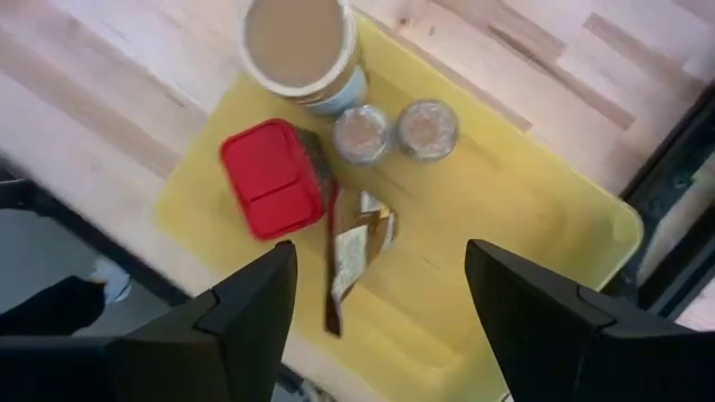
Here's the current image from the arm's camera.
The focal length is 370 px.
Looking at the yellow tray at <525, 223> and the brown packet at <352, 251>, the one lying closer to the gripper's fingertips is the brown packet.
On the horizontal axis of the image, the gripper is positioned relative to the paper cup at <297, 40> on the right.
Judged by distance to the camera, the paper cup at <297, 40> versus the yellow tray at <525, 223> is closer.
For the red box at <274, 178> to line up with the gripper, a person would need to move it in this view to the right.
best vertical move in the frame to get away from the paper cup at <297, 40>: down
The way the red box at <274, 178> must go, vertically in the frame, to land at the paper cup at <297, 40> is up.
